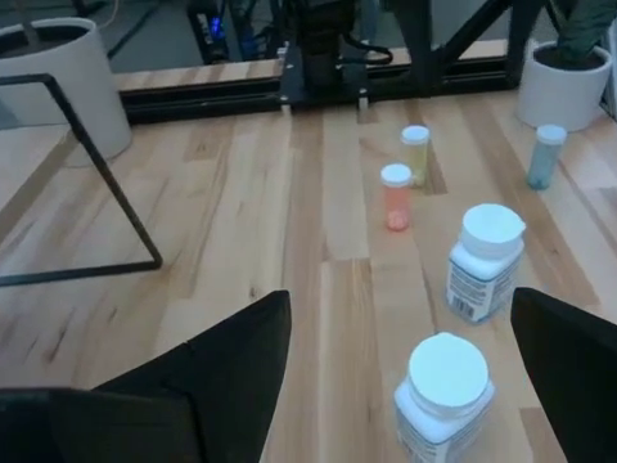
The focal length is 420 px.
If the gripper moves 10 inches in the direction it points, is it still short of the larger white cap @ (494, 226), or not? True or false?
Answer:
False
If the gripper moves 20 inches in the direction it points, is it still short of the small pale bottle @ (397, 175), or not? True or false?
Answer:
False
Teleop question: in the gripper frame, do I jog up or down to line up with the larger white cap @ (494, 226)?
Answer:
In the gripper frame, pointing straight at the larger white cap @ (494, 226) requires the gripper to move down.
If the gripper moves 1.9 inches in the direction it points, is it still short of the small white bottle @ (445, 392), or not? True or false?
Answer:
True
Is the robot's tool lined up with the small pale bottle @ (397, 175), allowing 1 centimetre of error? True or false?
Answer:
False
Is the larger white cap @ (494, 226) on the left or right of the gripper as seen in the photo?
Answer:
Right, I think.
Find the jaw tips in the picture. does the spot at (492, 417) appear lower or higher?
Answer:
The spot at (492, 417) is lower in the picture.
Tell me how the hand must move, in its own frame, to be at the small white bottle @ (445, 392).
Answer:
It's 2.9 centimetres right, 8.3 centimetres down and 6.5 centimetres forward.
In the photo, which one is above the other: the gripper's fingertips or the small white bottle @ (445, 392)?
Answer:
In the photo, the gripper's fingertips are above the small white bottle @ (445, 392).
